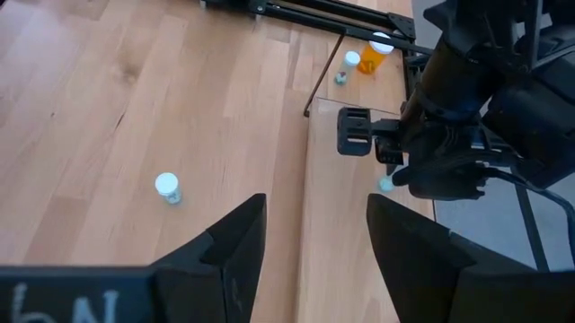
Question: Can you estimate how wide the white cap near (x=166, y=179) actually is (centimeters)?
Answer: Around 2.6 cm.

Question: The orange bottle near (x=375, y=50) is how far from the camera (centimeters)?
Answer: Around 52.8 cm.

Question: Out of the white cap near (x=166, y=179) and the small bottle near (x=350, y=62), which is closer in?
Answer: The white cap.

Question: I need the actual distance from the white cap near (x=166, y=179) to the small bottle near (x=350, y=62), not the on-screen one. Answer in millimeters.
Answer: Around 350 mm.

